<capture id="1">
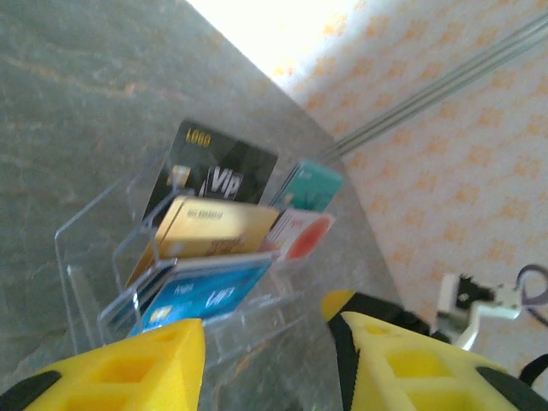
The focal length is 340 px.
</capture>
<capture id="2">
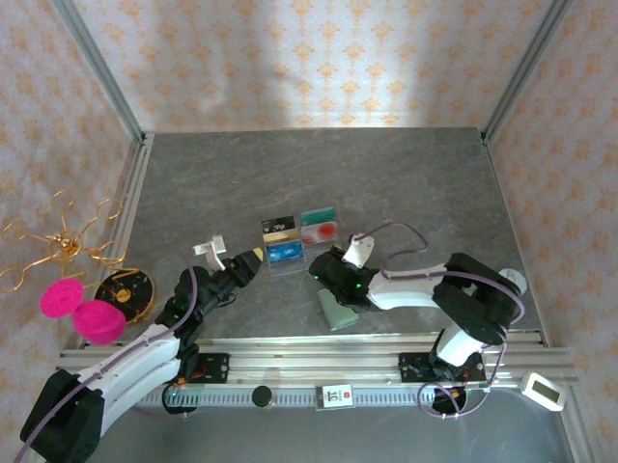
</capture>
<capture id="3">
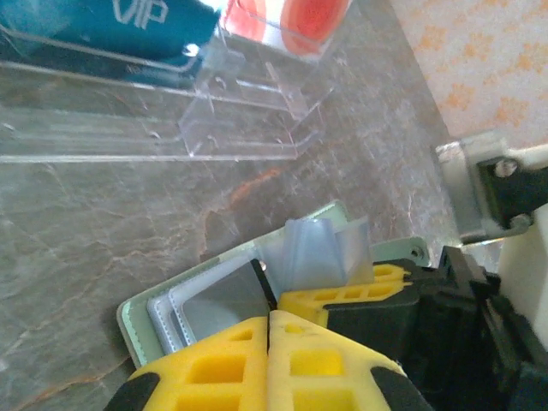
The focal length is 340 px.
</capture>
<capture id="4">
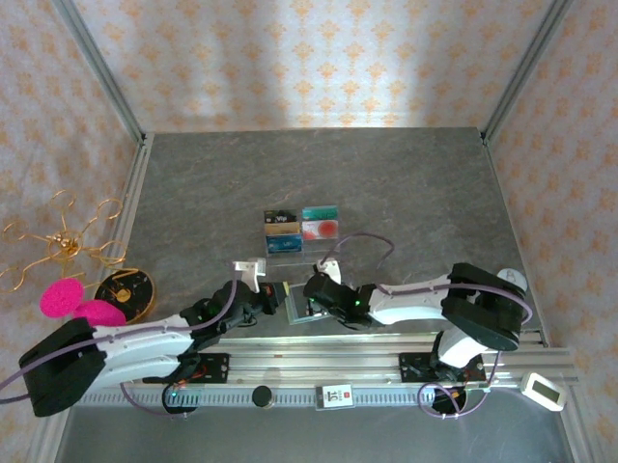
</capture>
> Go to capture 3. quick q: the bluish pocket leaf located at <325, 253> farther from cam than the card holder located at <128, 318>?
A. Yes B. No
A.
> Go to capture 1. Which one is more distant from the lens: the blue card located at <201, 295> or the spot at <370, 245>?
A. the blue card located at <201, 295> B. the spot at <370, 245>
B.
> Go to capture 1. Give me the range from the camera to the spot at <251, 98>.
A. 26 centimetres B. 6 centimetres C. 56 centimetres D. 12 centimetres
C.
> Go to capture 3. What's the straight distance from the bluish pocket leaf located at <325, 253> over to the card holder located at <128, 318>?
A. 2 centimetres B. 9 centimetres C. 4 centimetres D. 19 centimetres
B.
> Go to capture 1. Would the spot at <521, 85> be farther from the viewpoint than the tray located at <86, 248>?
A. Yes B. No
A.
